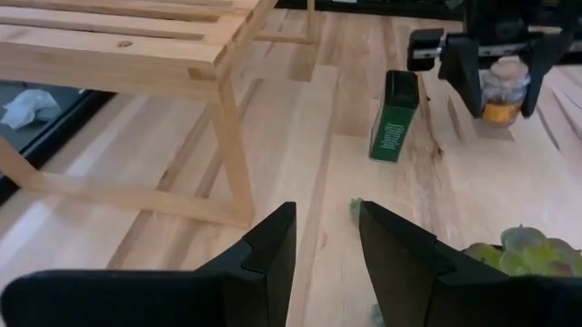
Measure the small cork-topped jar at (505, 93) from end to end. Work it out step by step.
Real size ≈ 6.7 cm
Opposite edges: (505, 58), (505, 125)
Apparent size = 125 − 58 = 67 px
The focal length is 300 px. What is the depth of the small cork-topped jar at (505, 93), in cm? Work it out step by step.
Distance from the camera = focal length × real size ÷ apparent size = 300 × 6.7 ÷ 67 = 30.0 cm
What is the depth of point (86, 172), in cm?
33.2
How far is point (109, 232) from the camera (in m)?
0.280
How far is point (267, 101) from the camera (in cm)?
41.7
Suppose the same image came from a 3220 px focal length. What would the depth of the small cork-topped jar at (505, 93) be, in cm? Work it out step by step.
Distance from the camera = focal length × real size ÷ apparent size = 3220 × 6.7 ÷ 67 = 322.0 cm
